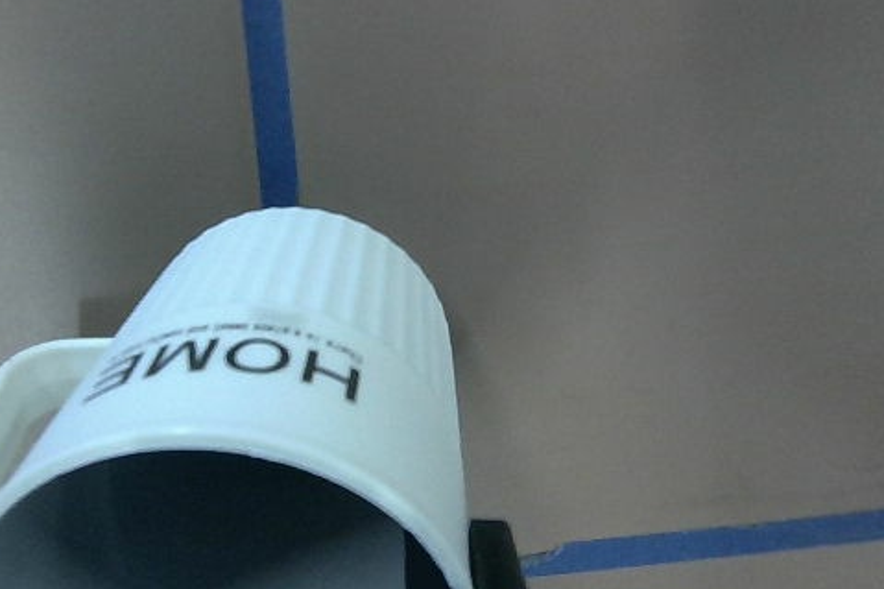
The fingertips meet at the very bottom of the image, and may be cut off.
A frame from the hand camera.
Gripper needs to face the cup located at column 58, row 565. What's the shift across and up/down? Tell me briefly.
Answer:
The offset is 7.6 cm left and 0.1 cm up.
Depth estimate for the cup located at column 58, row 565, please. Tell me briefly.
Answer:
Close to 16.3 cm.
